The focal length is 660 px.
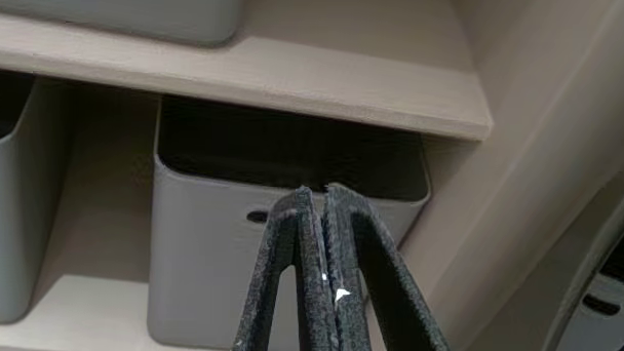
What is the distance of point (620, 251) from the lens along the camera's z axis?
36.8 cm

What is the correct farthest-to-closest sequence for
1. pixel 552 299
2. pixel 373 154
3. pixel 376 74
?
pixel 373 154 → pixel 376 74 → pixel 552 299

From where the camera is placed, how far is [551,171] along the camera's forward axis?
497mm

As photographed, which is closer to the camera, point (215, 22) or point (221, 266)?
point (215, 22)

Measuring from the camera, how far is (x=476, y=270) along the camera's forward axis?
582 millimetres

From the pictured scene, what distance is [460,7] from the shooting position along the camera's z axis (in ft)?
2.12

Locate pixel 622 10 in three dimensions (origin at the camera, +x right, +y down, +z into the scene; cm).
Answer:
(18.4, -9.7, 41.8)

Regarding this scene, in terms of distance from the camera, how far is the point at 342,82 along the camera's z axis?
531 mm

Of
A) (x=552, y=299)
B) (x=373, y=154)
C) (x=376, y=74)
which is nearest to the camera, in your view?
(x=552, y=299)

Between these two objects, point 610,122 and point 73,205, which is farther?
point 73,205

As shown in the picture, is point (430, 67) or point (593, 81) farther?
point (430, 67)

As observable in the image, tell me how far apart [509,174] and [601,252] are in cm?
14.0

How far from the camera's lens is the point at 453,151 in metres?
0.61

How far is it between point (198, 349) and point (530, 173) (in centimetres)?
45.5

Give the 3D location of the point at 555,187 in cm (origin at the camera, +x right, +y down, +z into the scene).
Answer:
(17.9, 1.0, 50.5)

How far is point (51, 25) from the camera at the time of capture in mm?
484

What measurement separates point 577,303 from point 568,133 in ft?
0.43

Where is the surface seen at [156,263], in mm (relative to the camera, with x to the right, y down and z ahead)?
(-160, 90, 664)

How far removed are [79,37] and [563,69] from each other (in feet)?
1.11

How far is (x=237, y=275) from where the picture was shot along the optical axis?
0.67 m

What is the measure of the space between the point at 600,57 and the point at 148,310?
52.8 centimetres

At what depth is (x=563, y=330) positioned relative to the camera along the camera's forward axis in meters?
0.41

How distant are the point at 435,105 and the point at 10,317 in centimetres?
52.8
